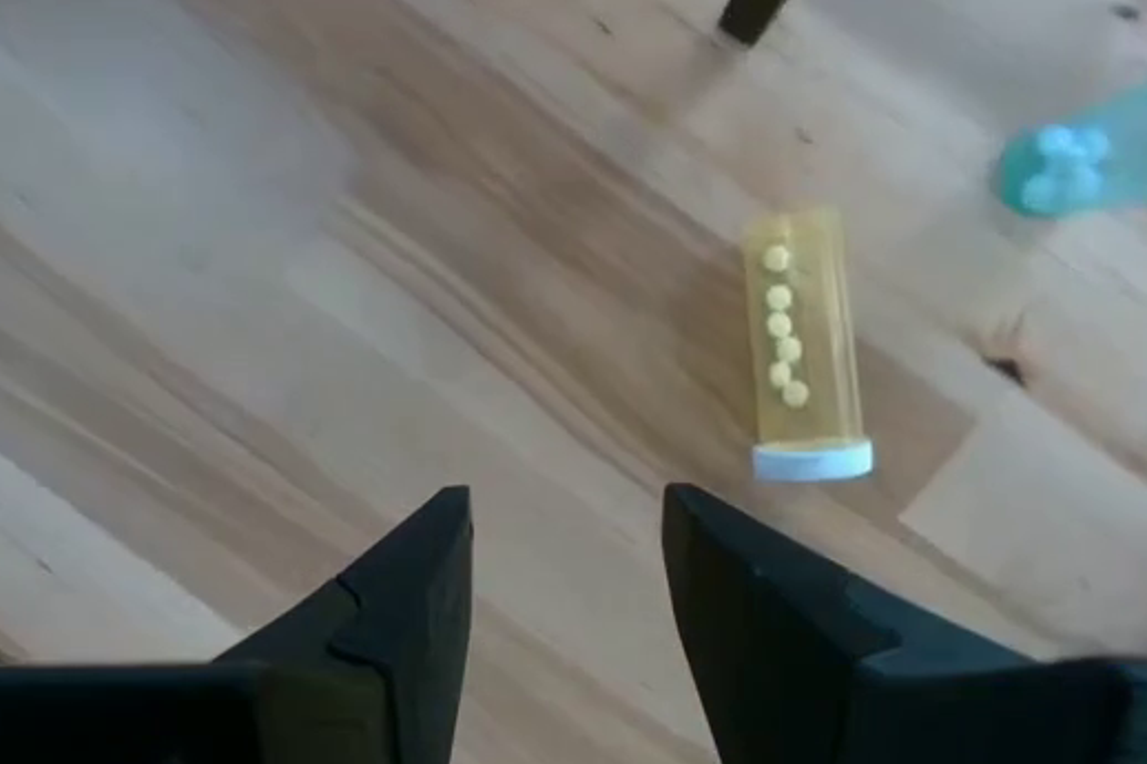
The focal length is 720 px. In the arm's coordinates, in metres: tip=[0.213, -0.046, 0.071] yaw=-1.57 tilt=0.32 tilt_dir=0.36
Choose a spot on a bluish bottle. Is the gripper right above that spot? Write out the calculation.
Bluish bottle: pixel (1097, 142)
Where the gripper would land: (585, 441)
Gap right in the picture ≈ 0.120 m
Gap up in the picture ≈ 0.074 m
Picture right, in the arm's axes = (cos(yaw), sin(yaw)) = (cos(-1.57), sin(-1.57)) = (0.001, -1.000)
Picture up, in the arm's axes = (-sin(yaw), cos(yaw)) = (1.000, 0.001)
Move = gap right × picture right + gap up × picture up = 0.120 × (0.001, -1.000) + 0.074 × (1.000, 0.001) = (0.074, -0.120) m
Goal = tip + move = (0.213, -0.046) + (0.074, -0.120) = (0.287, -0.166) m
Length of the move = √(0.074² + (-0.120)²) = 0.141 m
Lined up (within 0.02 m)? 0.141 ≥ 0.02, so no
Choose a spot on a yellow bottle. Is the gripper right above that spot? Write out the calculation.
Yellow bottle: pixel (804, 344)
Where the gripper would land: (585, 441)
Gap right in the picture ≈ 0.057 m
Gap up in the picture ≈ 0.026 m
Picture right, in the arm's axes = (cos(yaw), sin(yaw)) = (cos(-1.57), sin(-1.57)) = (0.001, -1.000)
Picture up, in the arm's axes = (-sin(yaw), cos(yaw)) = (1.000, 0.001)
Move = gap right × picture right + gap up × picture up = 0.057 × (0.001, -1.000) + 0.026 × (1.000, 0.001) = (0.026, -0.057) m
Goal = tip + move = (0.213, -0.046) + (0.026, -0.057) = (0.239, -0.103) m
Length of the move = √(0.026² + (-0.057)²) = 0.063 m
Lined up (within 0.02 m)? 0.063 ≥ 0.02, so no
